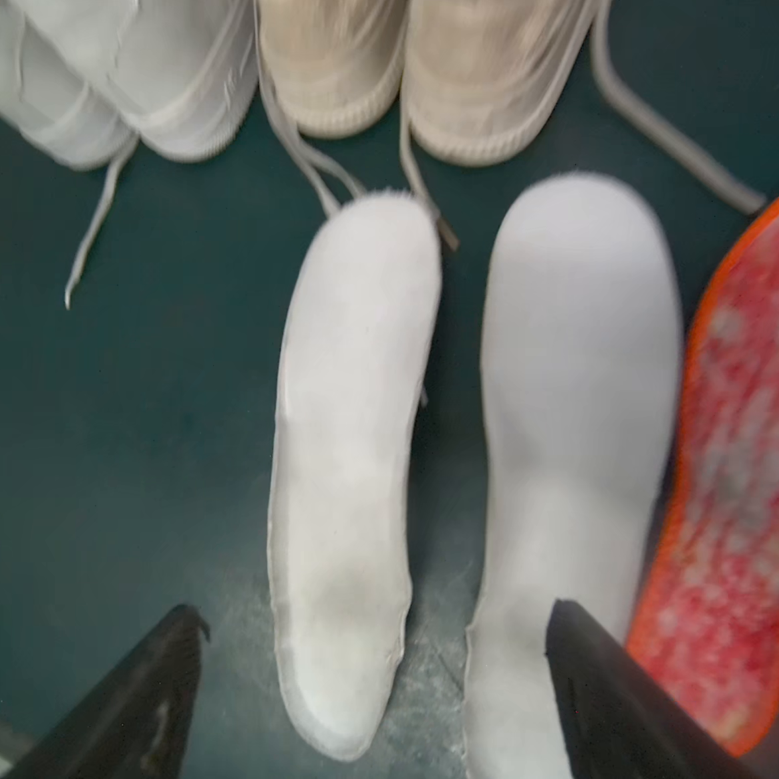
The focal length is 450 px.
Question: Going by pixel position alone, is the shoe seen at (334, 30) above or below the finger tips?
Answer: above

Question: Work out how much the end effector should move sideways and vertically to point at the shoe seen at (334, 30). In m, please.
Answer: left 0.015, up 0.133

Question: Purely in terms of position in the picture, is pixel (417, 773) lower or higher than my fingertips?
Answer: lower

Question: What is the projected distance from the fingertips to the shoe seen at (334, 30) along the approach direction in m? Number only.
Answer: 0.206

